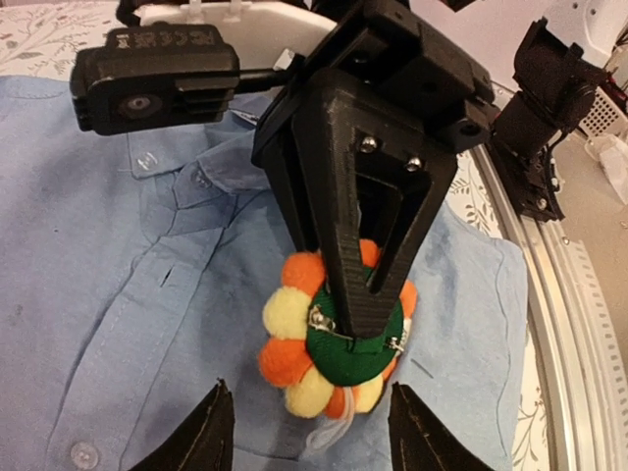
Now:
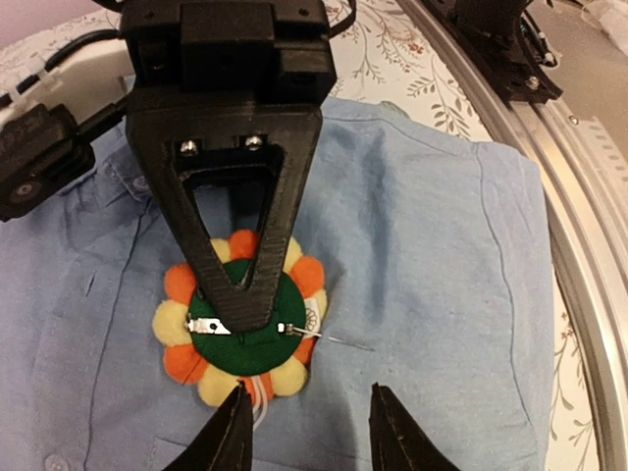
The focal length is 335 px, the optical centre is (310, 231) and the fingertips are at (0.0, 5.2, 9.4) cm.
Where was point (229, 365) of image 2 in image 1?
[330, 370]
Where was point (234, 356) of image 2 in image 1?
[338, 362]
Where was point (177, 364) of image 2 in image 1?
[279, 361]
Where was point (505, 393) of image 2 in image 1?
[491, 431]
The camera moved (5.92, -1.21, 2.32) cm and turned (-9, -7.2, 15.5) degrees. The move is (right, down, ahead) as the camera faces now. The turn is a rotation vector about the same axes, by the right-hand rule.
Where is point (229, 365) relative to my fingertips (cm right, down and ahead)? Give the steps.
In image 1: (330, 370)
Lens distortion: small
Corrected for the turn = (330, 370) rotated by (9, 7.2, -15.5) degrees = (399, 299)
Disparity in x = 399 - 229 = 170 px
Pixels from centre = 399 - 310 = 89 px
Depth = (focal length * move right - pixels from centre * move ahead) / disparity = (335 * 5.92 - 89 * 2.32) / 170 = (1983.2 - 206.48) / 170 = 1776.72 / 170 = 10.5 cm
Right of the camera ~ -2.7 cm
Down from the camera ~ 4.5 cm
From the fingertips = (right, down, depth) - fingertips = (-2.7, 4.5, 10.5) - (0.0, 5.2, 9.4) = (-2.7, -0.7, 1.1) cm
If I closed now, would that point be between the fingertips? maybe
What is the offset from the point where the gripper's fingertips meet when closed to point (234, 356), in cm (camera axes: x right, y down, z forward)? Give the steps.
In image 1: (338, 362)
Lens distortion: small
Corrected for the turn = (338, 362) rotated by (9, 7.2, -15.5) degrees = (405, 290)
Disparity in x = 405 - 234 = 171 px
Pixels from centre = 405 - 310 = 95 px
Depth = (focal length * move right - pixels from centre * move ahead) / disparity = (335 * 5.92 - 95 * 2.32) / 171 = (1983.2 - 220.4) / 171 = 1762.8 / 171 = 10.3 cm
Right of the camera ~ -2.5 cm
Down from the camera ~ 4.1 cm
From the fingertips = (right, down, depth) - fingertips = (-2.5, 4.1, 10.3) - (0.0, 5.2, 9.4) = (-2.5, -1.1, 0.9) cm
If I closed now, would that point be between the fingertips? maybe
